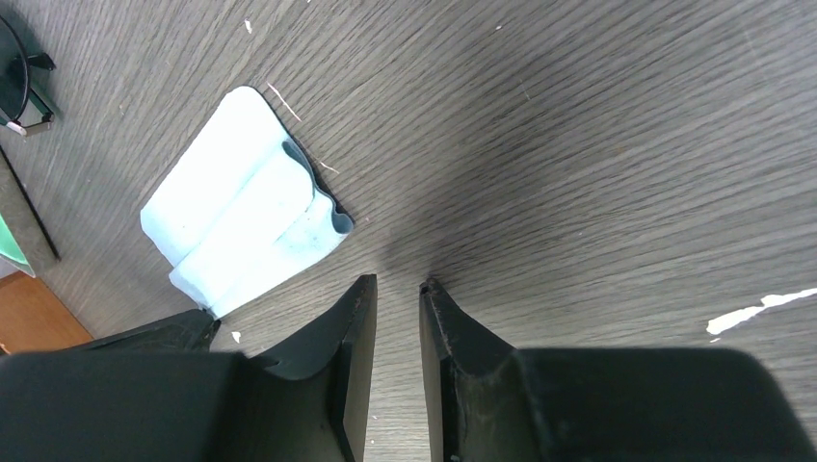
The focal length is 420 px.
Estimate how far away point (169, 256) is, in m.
0.23
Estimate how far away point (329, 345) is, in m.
0.08
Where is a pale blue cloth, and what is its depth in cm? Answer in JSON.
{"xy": [242, 221], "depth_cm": 17.7}
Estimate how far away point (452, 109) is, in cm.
11.4
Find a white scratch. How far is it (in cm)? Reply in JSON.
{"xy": [733, 318], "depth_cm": 10.6}
